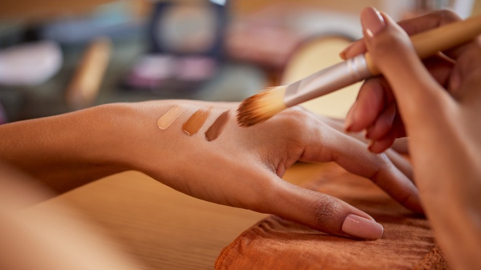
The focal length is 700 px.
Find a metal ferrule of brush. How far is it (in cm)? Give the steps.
Pixel: (327, 81)
Edges: (283, 99), (367, 64)
Span in the image = √((367 - 283)² + (99 - 64)²) = 91 px
Physical span ≈ 3.8 cm
Distance = focal length · physical span / span in the image = 700 · 3.8 / 91 = 29.2 cm
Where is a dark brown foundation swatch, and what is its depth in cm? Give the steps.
Pixel: (217, 127)
Edges: (207, 140), (228, 111)
Span in the image = √((228 - 207)² + (140 - 111)²) = 36 px
Physical span ≈ 1.7 cm
Distance = focal length · physical span / span in the image = 700 · 1.7 / 36 = 33.1 cm
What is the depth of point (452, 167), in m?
0.238
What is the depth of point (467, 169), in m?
0.236
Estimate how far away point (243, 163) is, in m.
0.314
